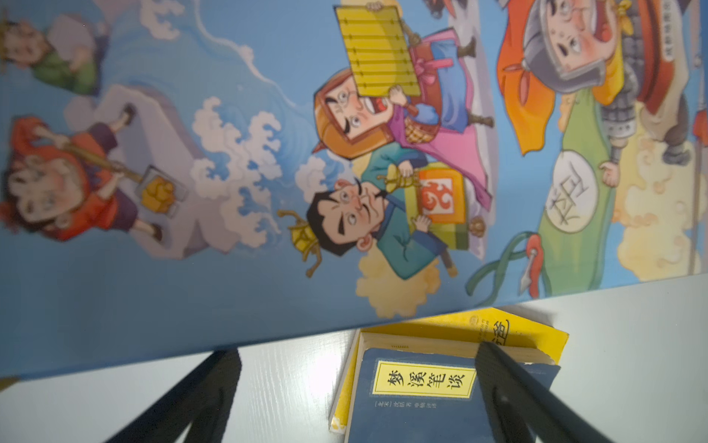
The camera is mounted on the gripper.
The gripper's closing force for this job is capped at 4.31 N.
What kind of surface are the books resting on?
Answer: They are on a plain, pale surface.
What is the distance between the camera and the spot at pixel (500, 106)?
Answer: 7.6 cm.
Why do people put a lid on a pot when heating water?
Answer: A lid keeps the heat in, so the water boils sooner.
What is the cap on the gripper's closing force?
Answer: The closing force is capped at 4.31 N.
How far does the camera sit from the spot at pixel (477, 299)?
Answer: 7.4 cm.
What is the Euclidean distance between the spot at pixel (413, 242) and the light blue cover at (248, 153)?
Answer: 5.0 cm.
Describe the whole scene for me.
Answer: A large blue illustrated item covered in cartoon figures in old-style Chinese dress fills the upper part of the view. Below it, a dark book with a yellow title label lies on top of something yellow on a pale surface. Two dark gripper fingers reach in from the bottom edge.
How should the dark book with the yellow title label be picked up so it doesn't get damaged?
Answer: Grip it gently, keeping it closed.
